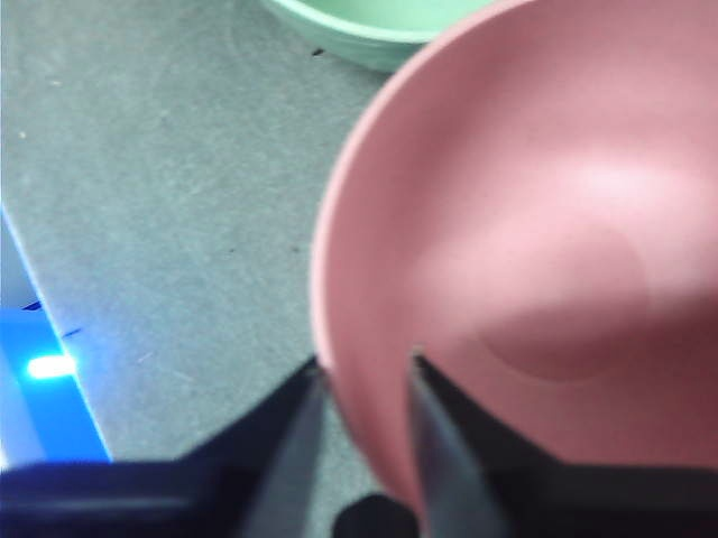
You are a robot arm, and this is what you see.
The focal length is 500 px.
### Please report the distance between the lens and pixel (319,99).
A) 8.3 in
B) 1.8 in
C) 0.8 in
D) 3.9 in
A

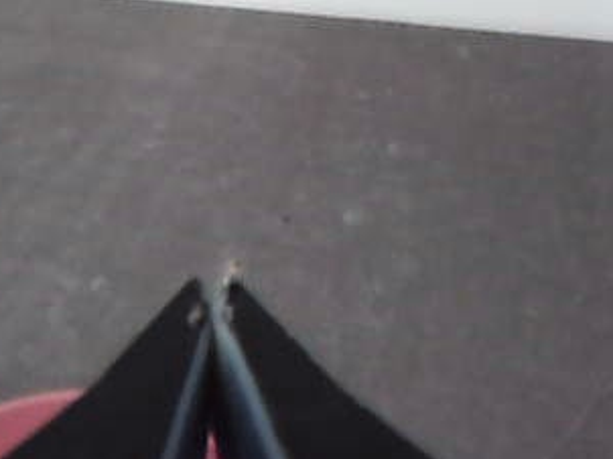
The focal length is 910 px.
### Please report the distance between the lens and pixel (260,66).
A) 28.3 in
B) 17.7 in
A

